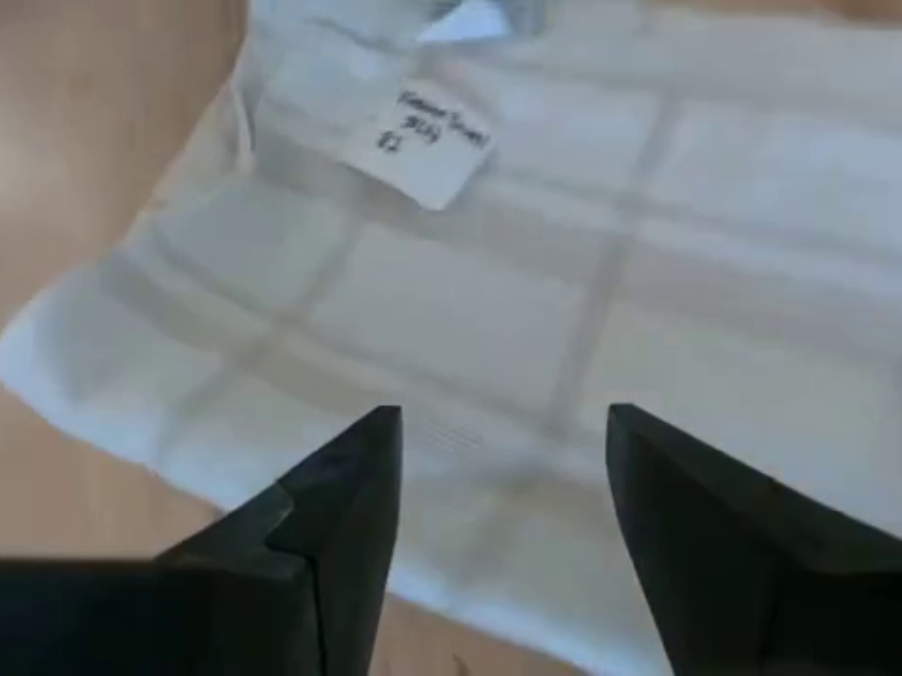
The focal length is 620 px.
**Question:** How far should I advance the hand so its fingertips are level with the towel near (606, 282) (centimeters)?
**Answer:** 9.2 cm

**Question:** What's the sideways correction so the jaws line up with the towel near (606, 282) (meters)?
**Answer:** 0.038 m right

